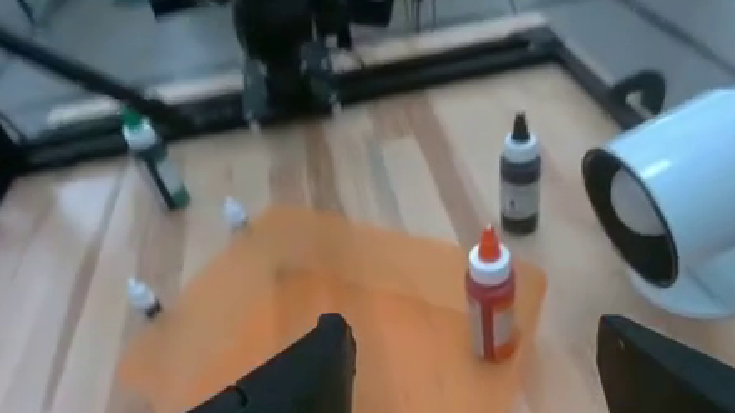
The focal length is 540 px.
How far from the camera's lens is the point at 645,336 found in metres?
0.087

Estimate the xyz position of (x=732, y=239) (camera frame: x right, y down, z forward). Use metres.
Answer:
(0.235, 0.021, 0.324)

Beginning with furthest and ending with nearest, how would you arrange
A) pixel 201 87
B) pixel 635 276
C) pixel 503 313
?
pixel 201 87
pixel 635 276
pixel 503 313

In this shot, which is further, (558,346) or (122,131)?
(122,131)

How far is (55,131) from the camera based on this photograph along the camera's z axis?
0.776m

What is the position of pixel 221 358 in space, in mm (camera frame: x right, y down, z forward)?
(-117, 124, 446)

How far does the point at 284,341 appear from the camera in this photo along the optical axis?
447 millimetres

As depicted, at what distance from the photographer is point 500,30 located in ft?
2.657

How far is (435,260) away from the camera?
1.383 ft

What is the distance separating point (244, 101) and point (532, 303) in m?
0.503

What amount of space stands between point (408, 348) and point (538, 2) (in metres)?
3.151

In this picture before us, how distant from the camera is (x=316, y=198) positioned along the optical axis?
0.592 meters

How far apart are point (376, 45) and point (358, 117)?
18.4cm

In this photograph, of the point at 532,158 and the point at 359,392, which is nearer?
the point at 359,392

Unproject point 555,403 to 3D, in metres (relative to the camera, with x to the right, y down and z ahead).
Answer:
(0.131, 0.138, 0.359)

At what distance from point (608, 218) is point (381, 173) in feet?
0.899

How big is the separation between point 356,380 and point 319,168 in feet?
0.961

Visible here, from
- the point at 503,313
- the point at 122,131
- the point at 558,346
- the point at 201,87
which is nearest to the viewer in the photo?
the point at 503,313

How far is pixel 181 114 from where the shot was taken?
0.724m

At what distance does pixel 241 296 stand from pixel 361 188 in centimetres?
18.7

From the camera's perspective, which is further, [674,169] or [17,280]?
[17,280]

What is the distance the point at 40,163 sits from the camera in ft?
2.387

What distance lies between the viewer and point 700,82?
2.240 meters
